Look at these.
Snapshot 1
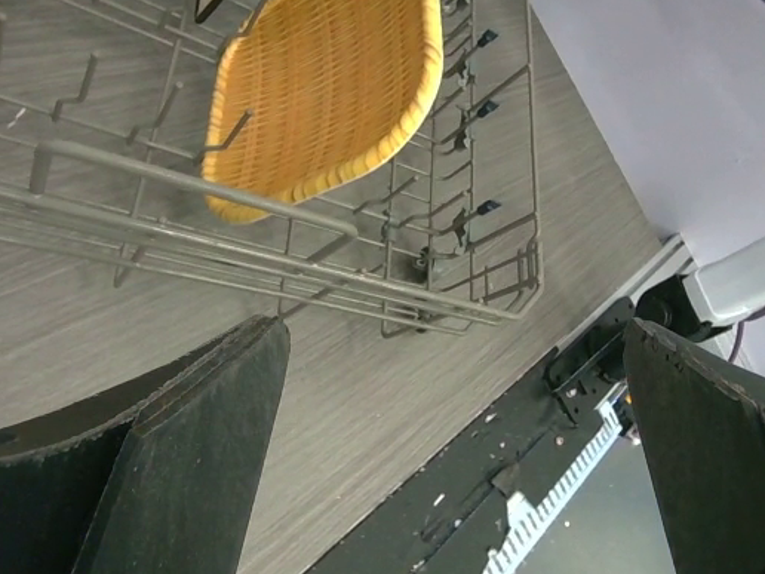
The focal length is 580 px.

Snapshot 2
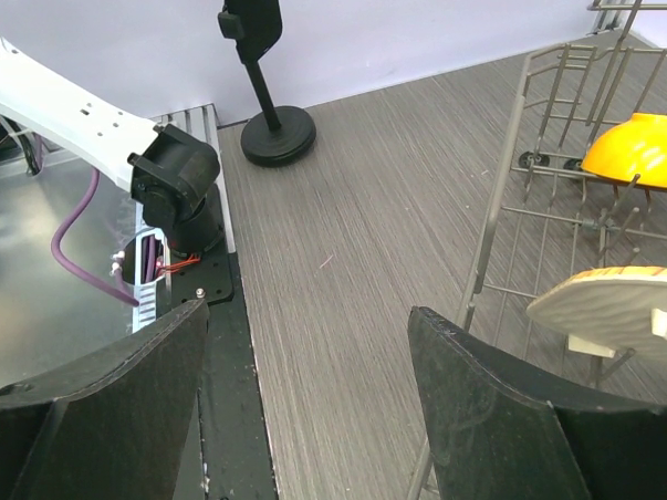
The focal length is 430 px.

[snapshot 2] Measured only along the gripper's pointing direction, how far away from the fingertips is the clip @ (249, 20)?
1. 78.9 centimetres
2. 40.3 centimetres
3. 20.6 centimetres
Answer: 2. 40.3 centimetres
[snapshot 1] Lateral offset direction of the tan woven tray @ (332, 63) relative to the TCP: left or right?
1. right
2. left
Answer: 2. left
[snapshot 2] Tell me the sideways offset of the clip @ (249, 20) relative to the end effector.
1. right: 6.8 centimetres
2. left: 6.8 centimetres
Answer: 2. left: 6.8 centimetres
